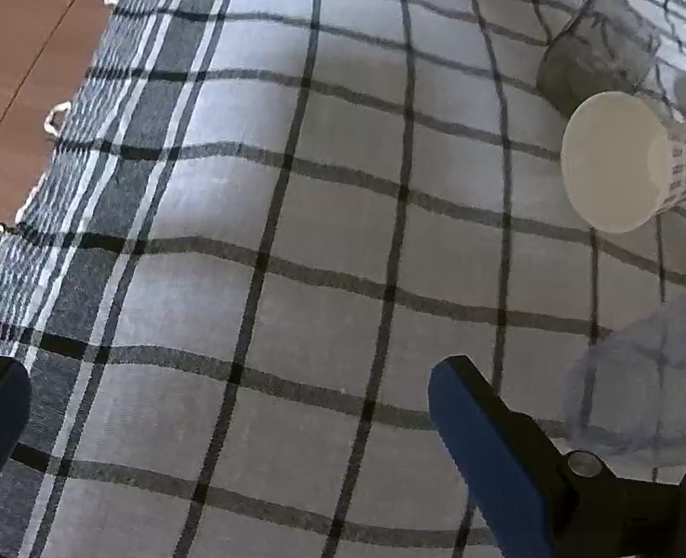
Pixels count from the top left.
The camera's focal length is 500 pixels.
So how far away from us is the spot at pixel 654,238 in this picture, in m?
0.275
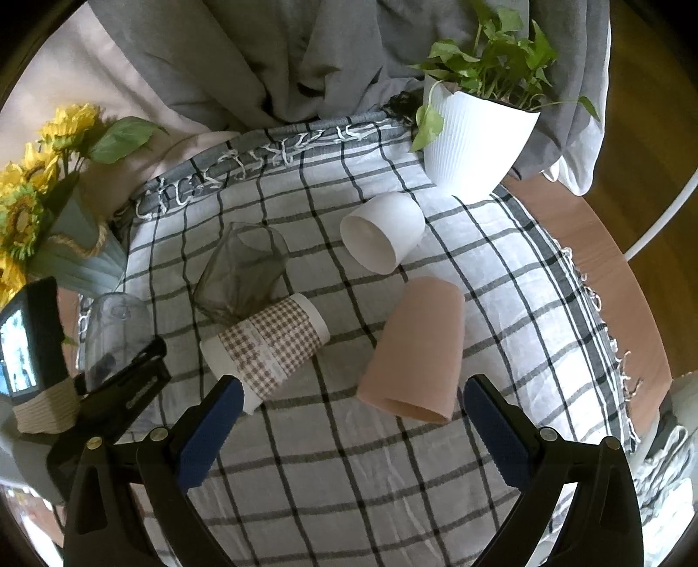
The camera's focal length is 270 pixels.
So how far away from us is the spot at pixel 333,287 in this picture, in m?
0.270
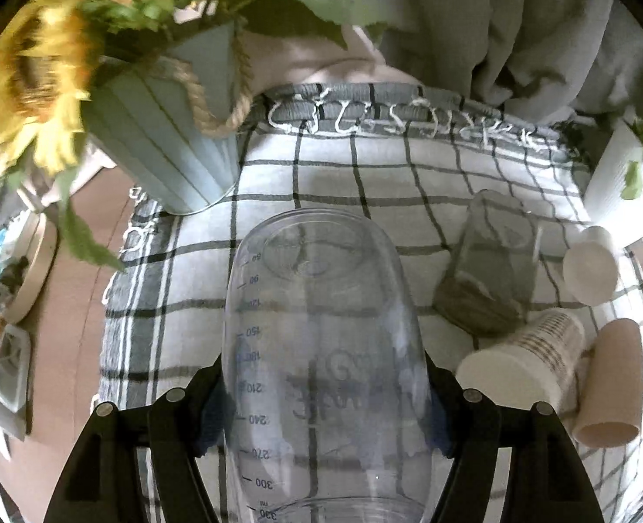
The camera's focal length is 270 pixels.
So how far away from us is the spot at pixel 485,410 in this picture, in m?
0.060
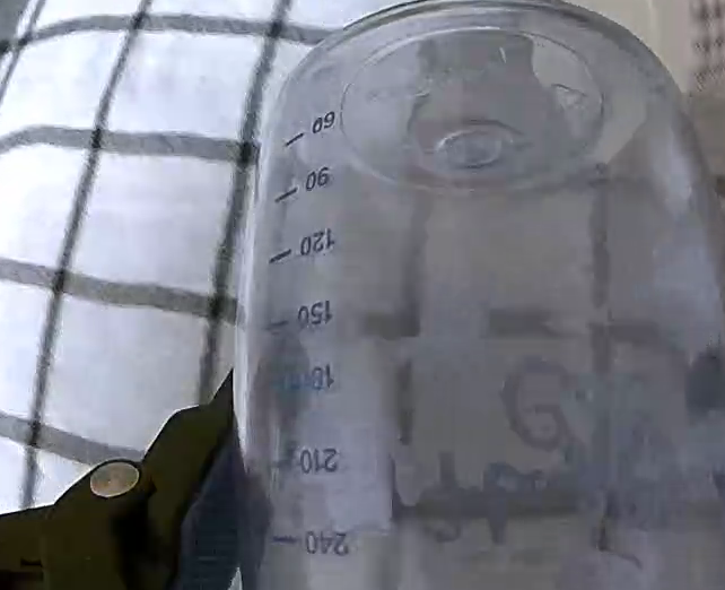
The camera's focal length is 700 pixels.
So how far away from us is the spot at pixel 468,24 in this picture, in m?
0.103
